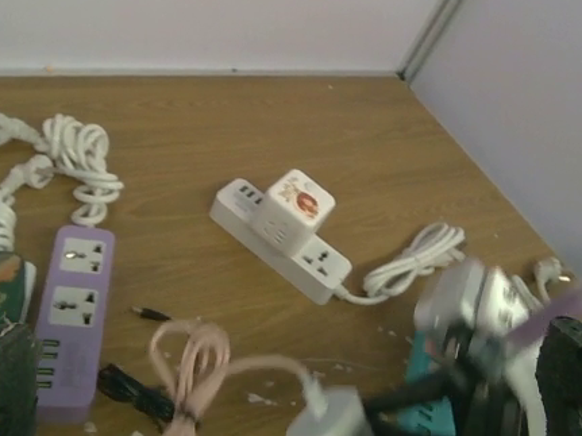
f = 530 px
Does moving the purple power strip located at [70, 325] a short way to the right in the image take it farther from the plug located at [331, 433]? -> no
If you removed whichever of the plug located at [331, 433] or the purple power strip located at [70, 325] is further left in the image, which would remain? -> the plug
After exchanging the positions of the plug located at [331, 433] and the purple power strip located at [70, 325], would the camera see the purple power strip located at [70, 325] as the more distant of the two? -> no
